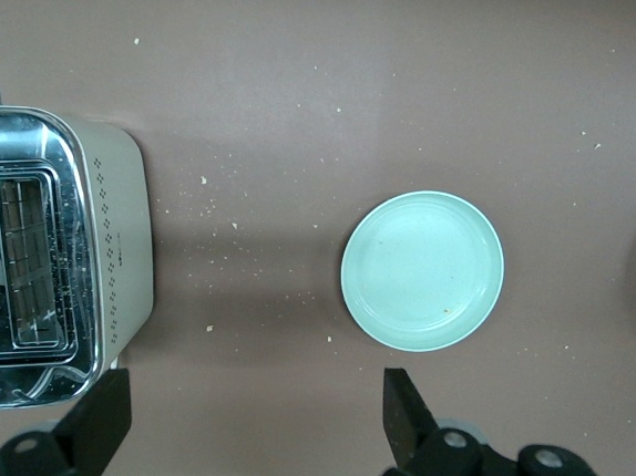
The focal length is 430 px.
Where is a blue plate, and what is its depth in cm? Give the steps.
Position in the image: (422, 259)
Edges: (364, 329), (480, 212)
Size in the image = sqrt((480 - 364)**2 + (329 - 212)**2) = 165 px
True size ~ 20.0 cm
Depth = focal length * true size / size in the image = 430 * 20.0 / 165 = 52.1 cm
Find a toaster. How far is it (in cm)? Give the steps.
Position in the image: (31, 299)
Edges: (39, 110), (39, 404)
Size in the image = 404 - 110 = 294 px
True size ~ 24.1 cm
Depth = focal length * true size / size in the image = 430 * 24.1 / 294 = 35.2 cm
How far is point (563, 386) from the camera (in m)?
0.566
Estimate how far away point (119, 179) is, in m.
0.410
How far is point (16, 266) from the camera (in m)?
0.352
